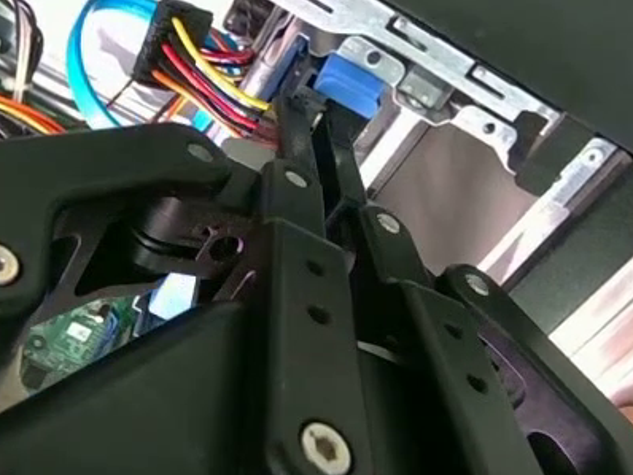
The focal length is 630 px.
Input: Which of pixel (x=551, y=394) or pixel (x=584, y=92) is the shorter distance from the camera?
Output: pixel (x=551, y=394)
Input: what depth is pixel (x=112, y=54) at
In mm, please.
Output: 311 mm
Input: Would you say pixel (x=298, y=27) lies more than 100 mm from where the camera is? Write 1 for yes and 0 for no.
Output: 1
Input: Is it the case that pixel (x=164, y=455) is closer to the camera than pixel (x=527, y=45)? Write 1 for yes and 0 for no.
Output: 1
